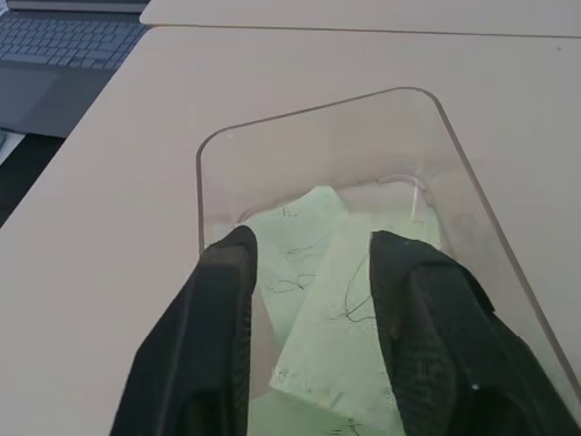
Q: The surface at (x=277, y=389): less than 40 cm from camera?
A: Yes
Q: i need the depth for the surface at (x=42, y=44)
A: Around 69.7 cm
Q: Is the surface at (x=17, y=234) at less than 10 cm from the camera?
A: No
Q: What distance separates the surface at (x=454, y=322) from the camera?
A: Around 6.4 cm
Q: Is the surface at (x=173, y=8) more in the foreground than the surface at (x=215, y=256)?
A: No
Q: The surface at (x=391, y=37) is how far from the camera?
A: Around 31.6 cm
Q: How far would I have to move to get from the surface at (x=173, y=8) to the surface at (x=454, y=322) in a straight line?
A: Around 42.2 cm
